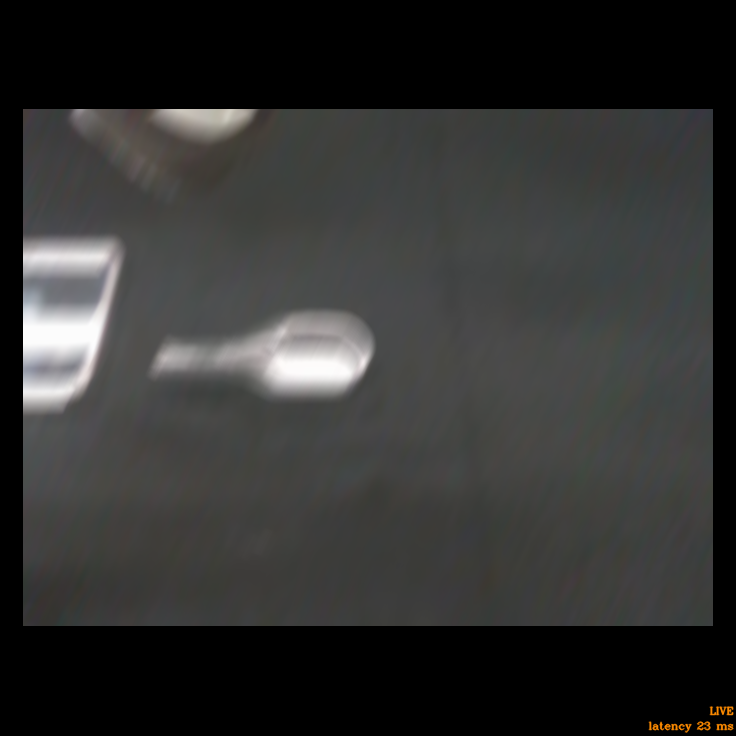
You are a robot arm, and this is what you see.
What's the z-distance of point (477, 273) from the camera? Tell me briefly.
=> 384 mm from the camera.
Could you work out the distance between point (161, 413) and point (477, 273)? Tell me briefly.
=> Close to 191 mm.
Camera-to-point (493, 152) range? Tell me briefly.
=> 443 mm from the camera.
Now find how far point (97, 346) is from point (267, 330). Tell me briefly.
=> 91 mm or so.
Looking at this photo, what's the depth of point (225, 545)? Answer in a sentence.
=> I'd say 293 mm.
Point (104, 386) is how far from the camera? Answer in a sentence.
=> The depth is 339 mm.
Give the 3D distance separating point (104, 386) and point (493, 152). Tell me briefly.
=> About 286 mm apart.
